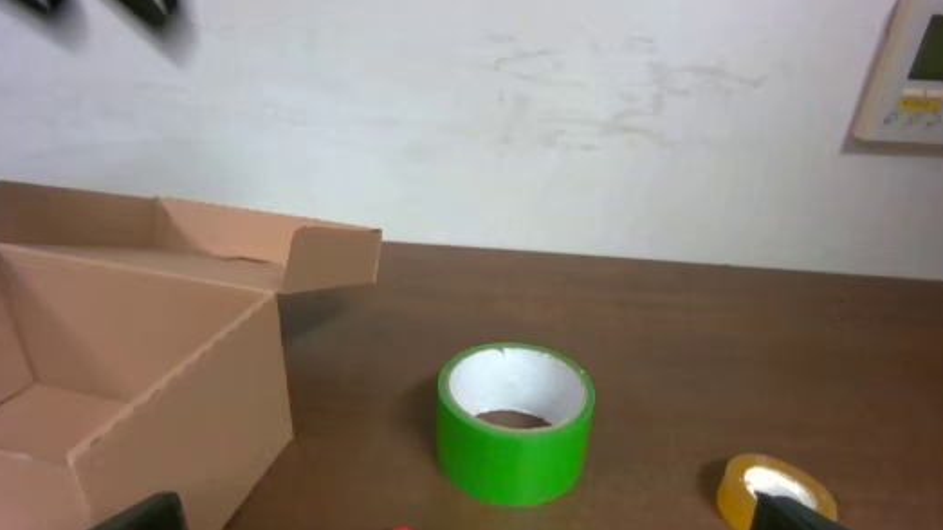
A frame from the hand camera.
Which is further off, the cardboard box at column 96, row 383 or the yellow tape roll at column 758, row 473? The farther one is the cardboard box.
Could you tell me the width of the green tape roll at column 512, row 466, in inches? roughly 3.2 inches
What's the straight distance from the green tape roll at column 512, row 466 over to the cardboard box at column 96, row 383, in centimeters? Somewhere around 27.8 centimeters.
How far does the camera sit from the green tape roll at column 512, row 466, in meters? I'd estimate 0.303 meters.
